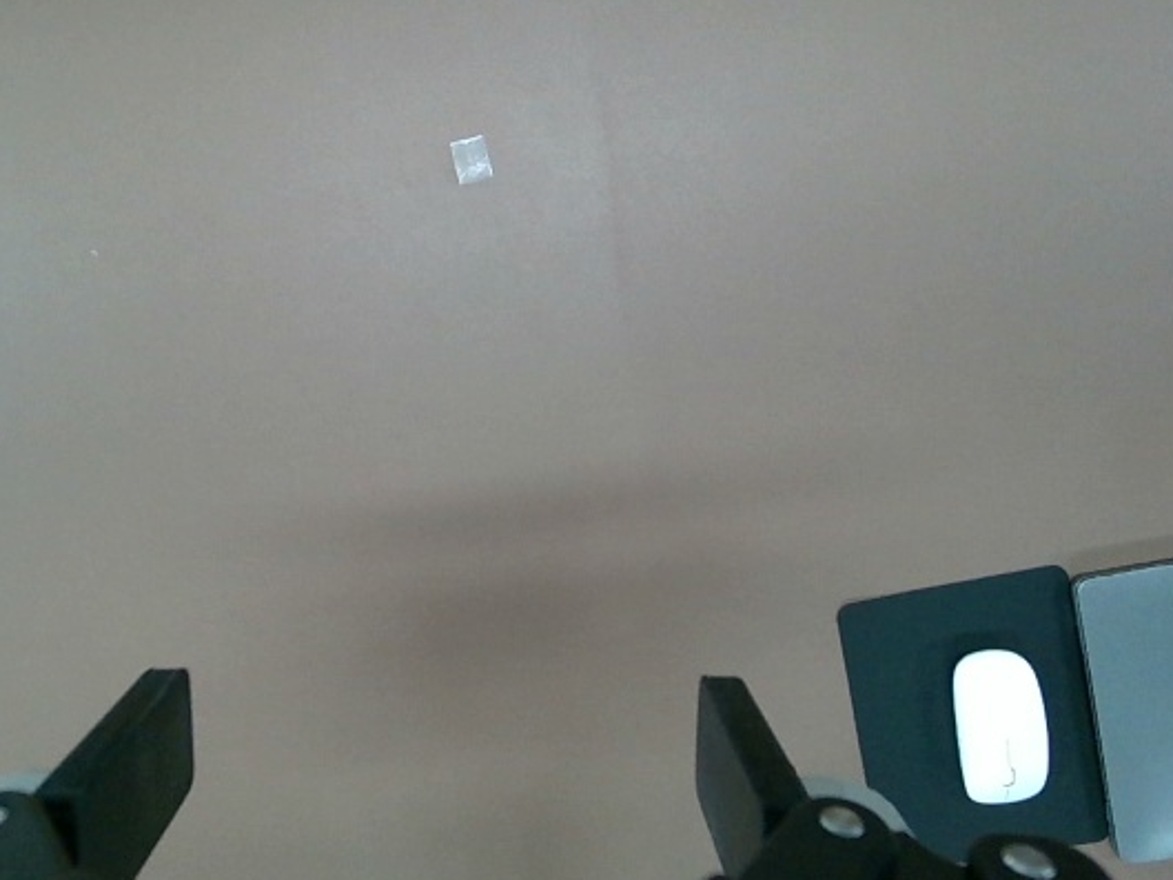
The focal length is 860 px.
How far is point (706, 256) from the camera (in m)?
0.592
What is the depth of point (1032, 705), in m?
0.589
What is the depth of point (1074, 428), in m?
0.588
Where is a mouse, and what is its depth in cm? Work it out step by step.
Pixel: (998, 712)
Opposite edges: (956, 732), (1046, 720)
Span in the image = √((1046 − 956)² + (732 − 720)²) = 91 px
Physical span ≈ 6.1 cm
Depth = focal length × physical span ÷ span in the image = 860 × 6.1 ÷ 91 = 57.6 cm
